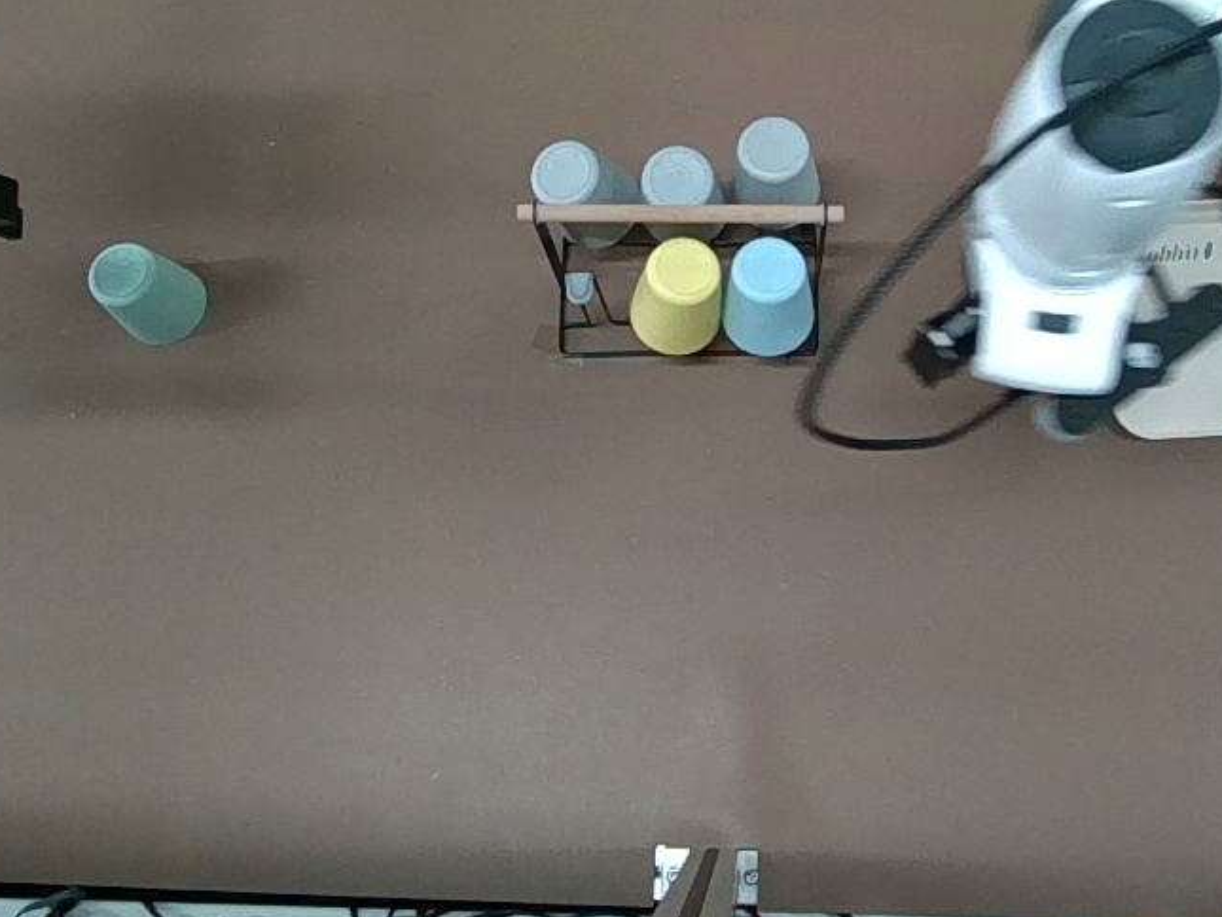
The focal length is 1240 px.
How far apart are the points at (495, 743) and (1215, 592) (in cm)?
60.9
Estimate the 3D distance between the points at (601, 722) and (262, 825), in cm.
27.7
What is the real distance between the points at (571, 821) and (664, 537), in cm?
23.5
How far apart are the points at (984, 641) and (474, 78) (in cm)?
70.0
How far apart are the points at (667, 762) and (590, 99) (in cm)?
60.6
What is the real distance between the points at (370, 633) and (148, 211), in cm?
45.5
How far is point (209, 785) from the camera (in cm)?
98.8
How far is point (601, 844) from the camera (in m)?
0.97
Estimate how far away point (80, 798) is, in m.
0.99
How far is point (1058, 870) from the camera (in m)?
0.97
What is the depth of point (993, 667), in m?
1.02
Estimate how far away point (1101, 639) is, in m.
1.03
